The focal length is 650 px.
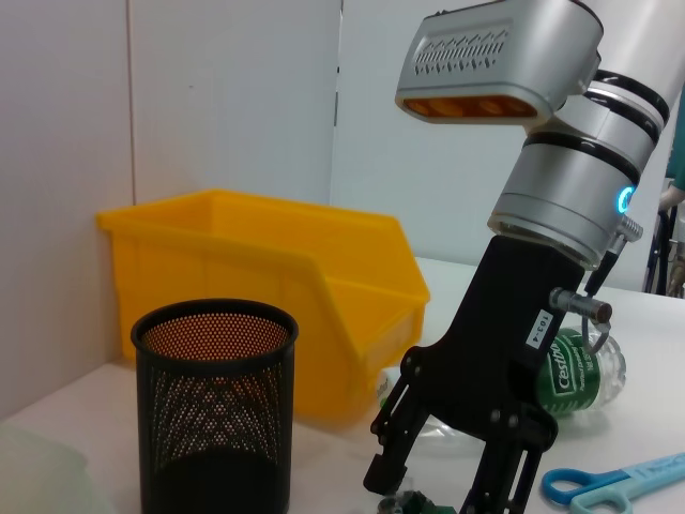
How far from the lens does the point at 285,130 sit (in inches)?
28.53

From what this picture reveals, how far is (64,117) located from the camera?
0.430 meters

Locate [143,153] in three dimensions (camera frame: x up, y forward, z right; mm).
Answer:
(82, 509, -148)

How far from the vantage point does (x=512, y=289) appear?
0.940 feet

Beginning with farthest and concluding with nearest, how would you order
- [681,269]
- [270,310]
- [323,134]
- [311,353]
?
[681,269] → [323,134] → [311,353] → [270,310]

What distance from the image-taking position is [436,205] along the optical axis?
840mm

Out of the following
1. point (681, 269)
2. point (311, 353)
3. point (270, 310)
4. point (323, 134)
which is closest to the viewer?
point (270, 310)

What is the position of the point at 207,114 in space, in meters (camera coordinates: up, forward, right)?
(0.129, 0.579, -0.113)

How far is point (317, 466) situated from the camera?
1.296ft

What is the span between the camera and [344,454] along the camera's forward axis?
0.409 m

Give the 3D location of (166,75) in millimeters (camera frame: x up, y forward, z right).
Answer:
(146, 519, -133)

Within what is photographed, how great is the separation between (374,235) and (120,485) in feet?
0.849

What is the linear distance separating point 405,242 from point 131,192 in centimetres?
21.5

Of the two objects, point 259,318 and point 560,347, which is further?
point 560,347

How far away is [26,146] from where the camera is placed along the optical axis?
0.407 metres

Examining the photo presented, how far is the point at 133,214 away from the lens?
494 millimetres

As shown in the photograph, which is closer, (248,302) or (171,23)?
(248,302)

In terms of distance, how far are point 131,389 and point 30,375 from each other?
0.068m

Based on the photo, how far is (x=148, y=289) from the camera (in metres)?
0.480

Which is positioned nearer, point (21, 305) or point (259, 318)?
point (259, 318)

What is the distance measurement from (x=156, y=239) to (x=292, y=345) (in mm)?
180

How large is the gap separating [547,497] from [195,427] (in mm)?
208

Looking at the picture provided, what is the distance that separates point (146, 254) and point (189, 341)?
0.125m
